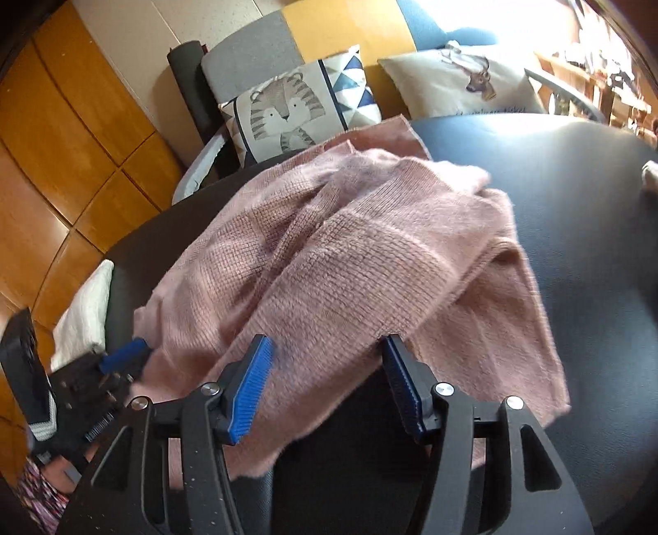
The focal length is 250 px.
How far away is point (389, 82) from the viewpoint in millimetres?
609

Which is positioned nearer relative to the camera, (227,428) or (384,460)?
(227,428)

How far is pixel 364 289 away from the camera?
4.82 inches

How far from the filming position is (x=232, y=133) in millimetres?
747

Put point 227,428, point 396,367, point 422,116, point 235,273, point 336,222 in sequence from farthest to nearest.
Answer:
point 422,116 → point 235,273 → point 336,222 → point 396,367 → point 227,428

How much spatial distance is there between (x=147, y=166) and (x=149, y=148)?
0.395 ft

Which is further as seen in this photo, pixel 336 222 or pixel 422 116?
pixel 422 116

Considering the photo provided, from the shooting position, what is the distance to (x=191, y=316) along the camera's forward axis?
0.172 metres

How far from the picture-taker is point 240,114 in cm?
69.5

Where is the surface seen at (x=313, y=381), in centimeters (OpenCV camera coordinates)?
(-0.5, 5.4, 12.0)

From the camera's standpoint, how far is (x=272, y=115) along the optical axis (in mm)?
677

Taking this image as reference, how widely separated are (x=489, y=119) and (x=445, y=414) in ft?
1.436

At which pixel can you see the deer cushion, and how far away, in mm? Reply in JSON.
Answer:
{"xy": [465, 82], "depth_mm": 476}

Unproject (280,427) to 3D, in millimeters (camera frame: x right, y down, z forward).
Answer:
(-24, 86, 123)

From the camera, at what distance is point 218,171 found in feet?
2.993

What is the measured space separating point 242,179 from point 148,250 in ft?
0.874

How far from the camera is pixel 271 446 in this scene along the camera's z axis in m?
0.124

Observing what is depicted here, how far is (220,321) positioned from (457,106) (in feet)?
2.495
